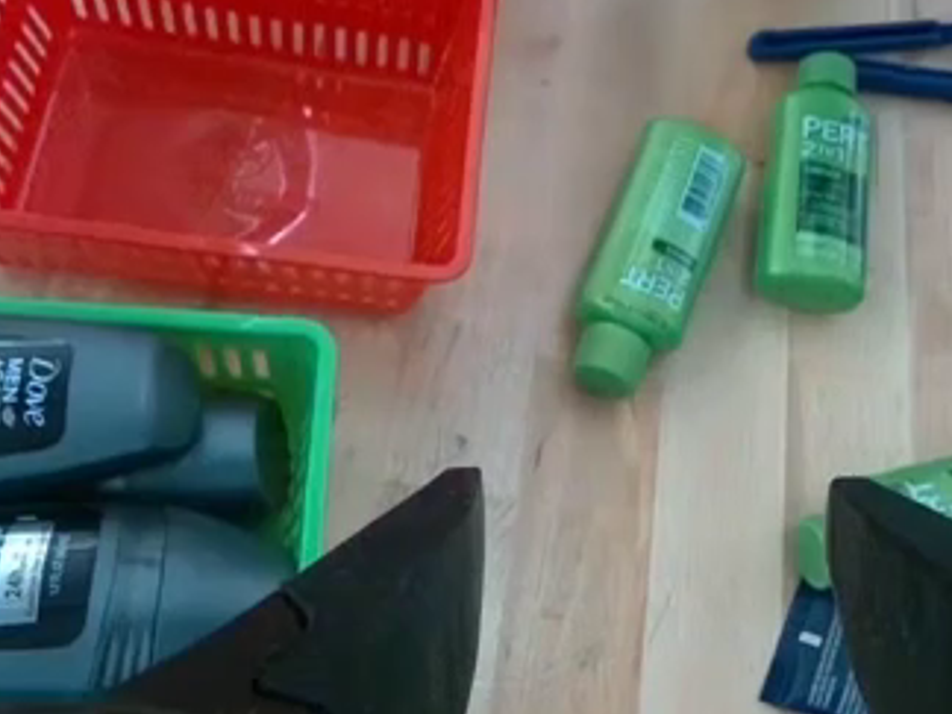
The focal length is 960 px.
How far must I push the gripper forward so the fingertips line up with the green basket located at 260,354? Tell me briefly. Around 0.129 meters to go.
How far past the fingertips, in the pointing direction, is the green mini bottle located at 653,260? Tell me briefly. 0.197 meters along the approach axis.
Looking at the image, how far left or right of the fingertips is the green basket located at 260,354? Tell me briefly. 0.090 meters to the left, more or less.
